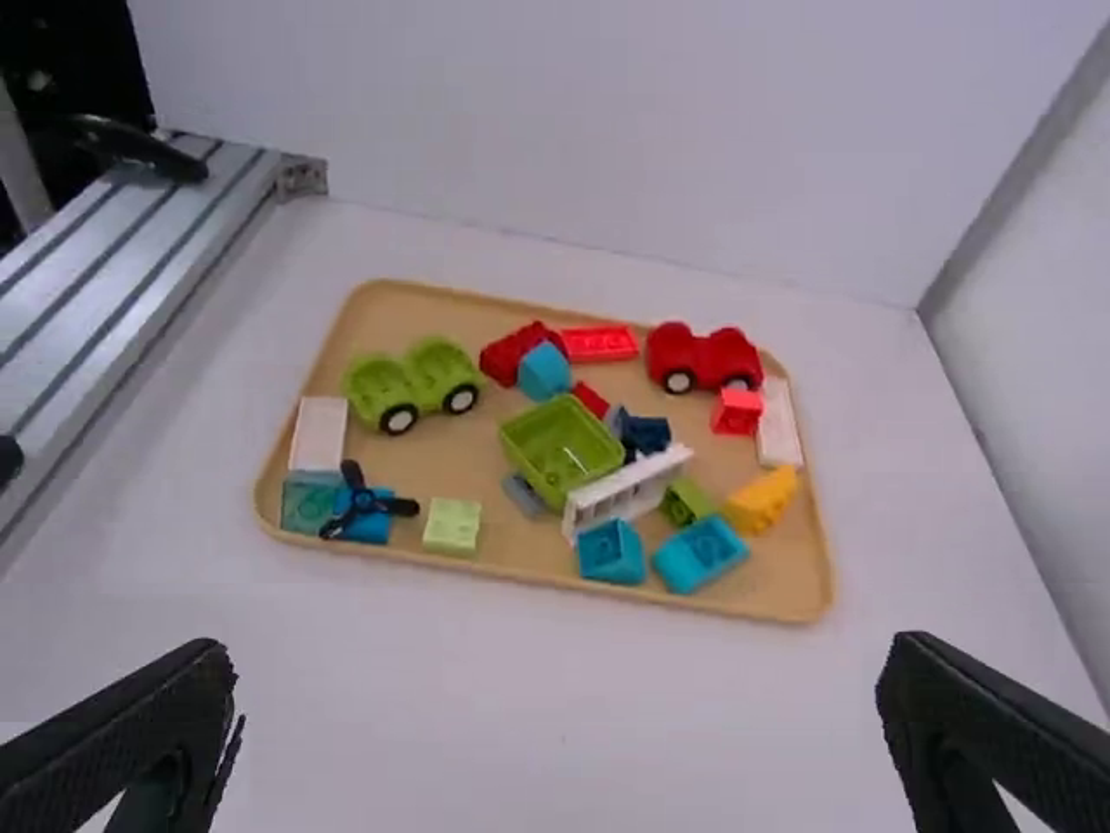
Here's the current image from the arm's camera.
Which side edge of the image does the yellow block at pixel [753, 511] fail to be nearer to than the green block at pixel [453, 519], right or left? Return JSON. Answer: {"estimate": "left"}
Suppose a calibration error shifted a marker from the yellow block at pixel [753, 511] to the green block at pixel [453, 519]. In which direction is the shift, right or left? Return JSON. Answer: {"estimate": "left"}
